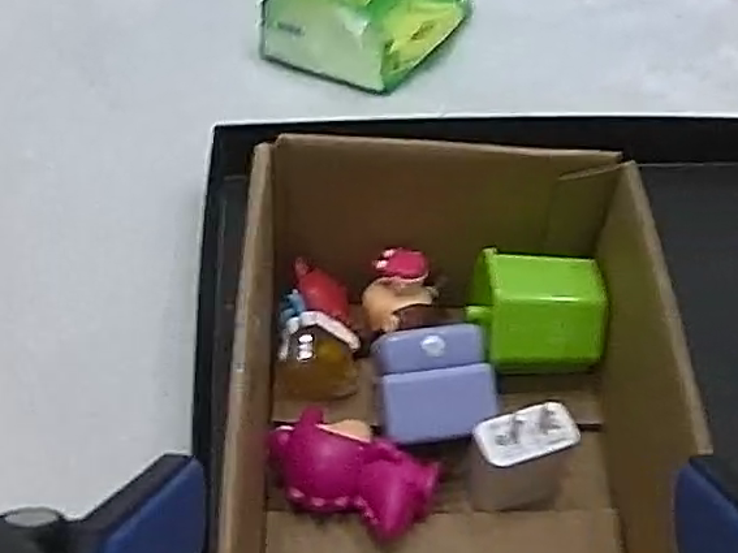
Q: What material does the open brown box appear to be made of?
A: Cardboard
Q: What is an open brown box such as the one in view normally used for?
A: It is normally used for storing or transporting items.
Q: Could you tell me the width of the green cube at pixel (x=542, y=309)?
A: 5.8 cm.
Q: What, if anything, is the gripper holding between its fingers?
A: The gripper is not holding anything.
